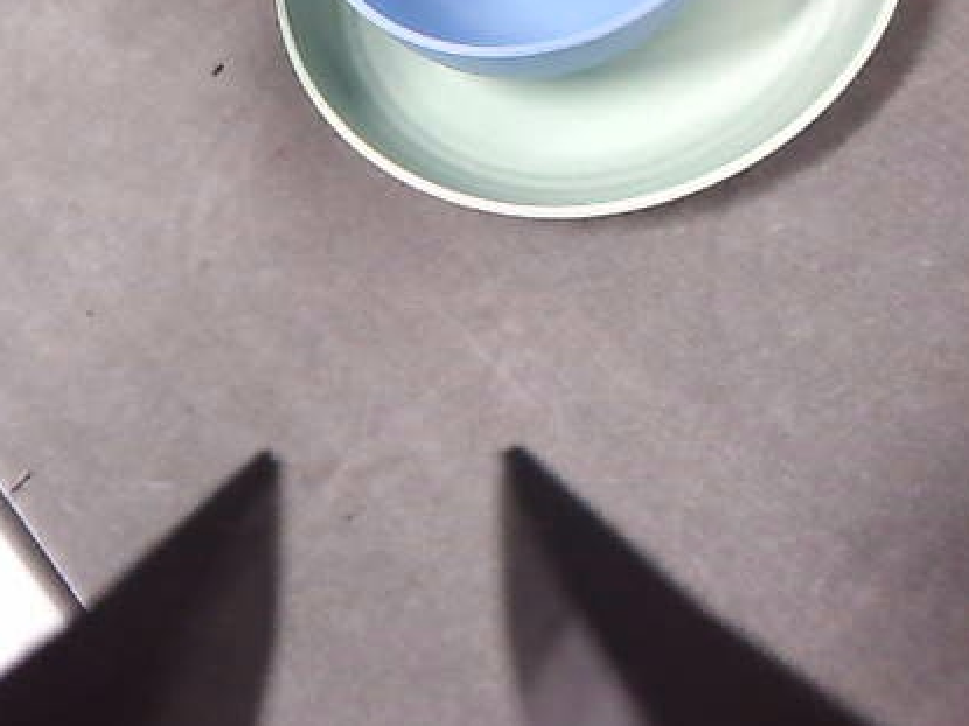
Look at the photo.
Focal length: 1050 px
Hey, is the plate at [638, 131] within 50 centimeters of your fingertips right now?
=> Yep.
